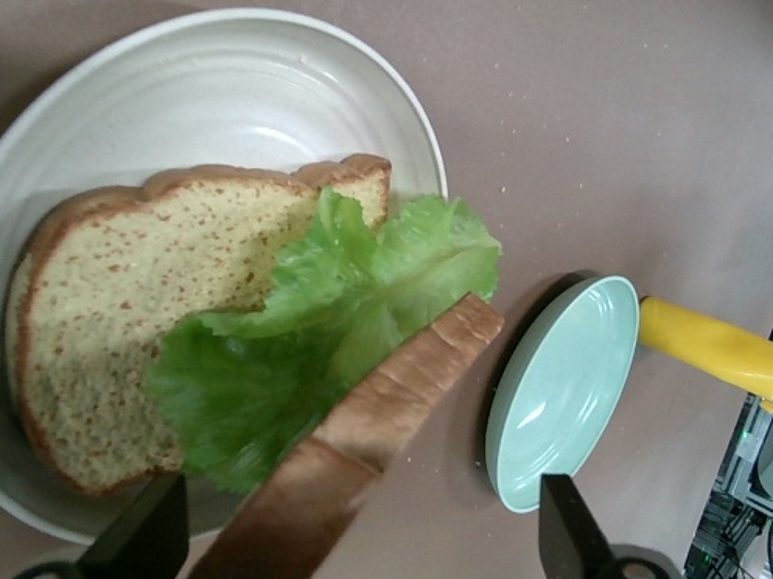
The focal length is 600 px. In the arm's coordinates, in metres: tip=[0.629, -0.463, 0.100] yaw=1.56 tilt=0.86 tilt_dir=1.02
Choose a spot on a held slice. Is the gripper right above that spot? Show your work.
Held slice: at (338, 470)
Where the gripper would land: (224, 371)
Error right in the picture ≈ -0.011 m, ignoring height (the point only appears right of the landing spot because of the viewpoint)
Error up in the picture ≈ 0.019 m, ignoring height (the point only appears below the landing spot because of the viewpoint)
Picture right, in the arm's axes = (cos(yaw), sin(yaw)) = (cos(1.56), sin(1.56)) = (0.011, 1.000)
Picture up, in the arm's axes = (-sin(yaw), cos(yaw)) = (-1.000, 0.011)
Move = error right * picture right + error up * picture up = -0.011 * (0.011, 1.000) + 0.019 * (-1.000, 0.011) = (-0.019, -0.011) m
Goal = tip + move = (0.629, -0.463) + (-0.019, -0.011) = (0.610, -0.474) m
Length of the move = sqrt((-0.019)^2 + (-0.011)^2) = 0.022 m
Lined up (within 0.02 m)? 0.022 >= 0.02, so no
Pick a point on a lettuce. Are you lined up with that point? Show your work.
Lettuce: at (308, 340)
Where the gripper would land: (224, 371)
Error right in the picture ≈ 0.029 m
Error up in the picture ≈ 0.003 m
Picture right, in the arm's axes = (cos(yaw), sin(yaw)) = (cos(1.56), sin(1.56)) = (0.011, 1.000)
Picture up, in the arm's axes = (-sin(yaw), cos(yaw)) = (-1.000, 0.011)
Move = error right * picture right + error up * picture up = 0.029 * (0.011, 1.000) + 0.003 * (-1.000, 0.011) = (-0.003, 0.029) m
Goal = tip + move = (0.629, -0.463) + (-0.003, 0.029) = (0.626, -0.434) m
Length of the move = sqrt((-0.003)^2 + 0.029^2) = 0.029 m
Lined up (within 0.02 m)? 0.029 >= 0.02, so no
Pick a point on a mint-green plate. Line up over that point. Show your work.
Mint-green plate: at (563, 394)
Where the gripper would land: (224, 371)
Error right in the picture ≈ 0.303 m
Error up in the picture ≈ -0.216 m
Picture right, in the arm's axes = (cos(yaw), sin(yaw)) = (cos(1.56), sin(1.56)) = (0.011, 1.000)
Picture up, in the arm's axes = (-sin(yaw), cos(yaw)) = (-1.000, 0.011)
Move = error right * picture right + error up * picture up = 0.303 * (0.011, 1.000) + (-0.216) * (-1.000, 0.011) = (0.219, 0.301) m
Goal = tip + move = (0.629, -0.463) + (0.219, 0.301) = (0.848, -0.162) m
Length of the move = sqrt(0.219^2 + 0.301^2) = 0.372 m
Lined up already (within 0.02 m)? 0.372 >= 0.02, so no
